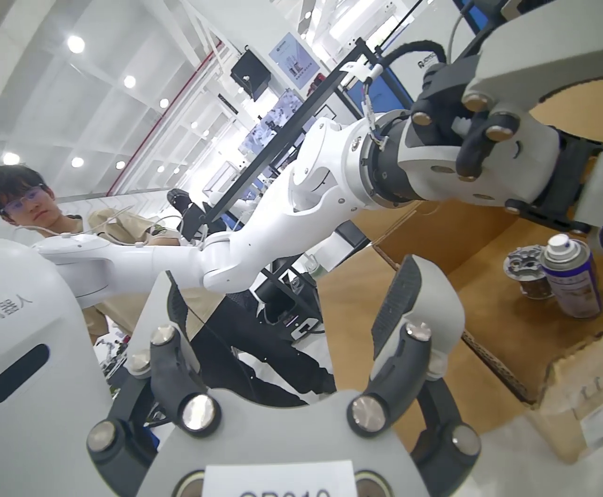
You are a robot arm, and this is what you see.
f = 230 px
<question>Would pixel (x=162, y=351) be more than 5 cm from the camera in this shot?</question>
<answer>Yes.</answer>
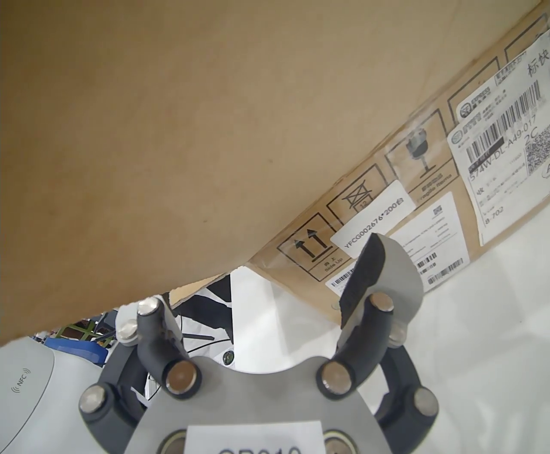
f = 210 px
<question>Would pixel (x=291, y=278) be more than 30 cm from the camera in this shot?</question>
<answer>No.</answer>
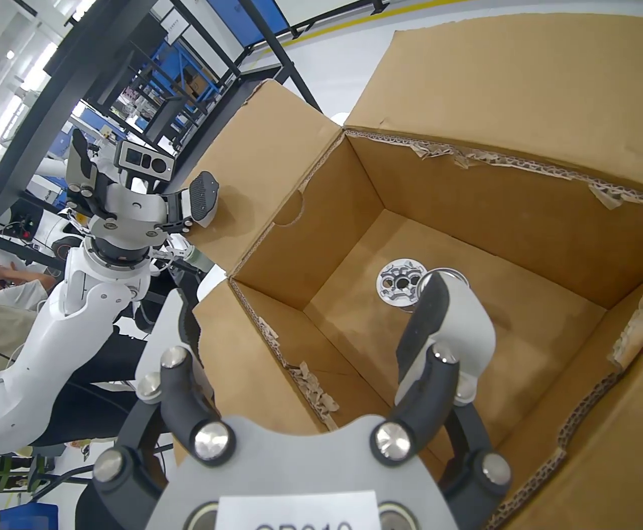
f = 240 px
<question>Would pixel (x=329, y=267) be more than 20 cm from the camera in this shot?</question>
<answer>Yes.</answer>
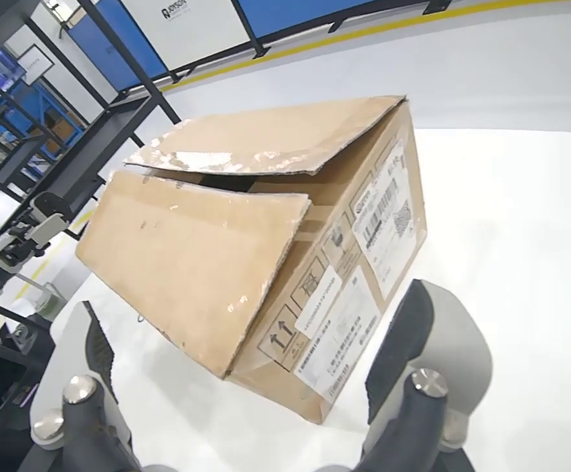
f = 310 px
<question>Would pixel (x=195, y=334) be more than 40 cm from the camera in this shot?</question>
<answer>No.</answer>
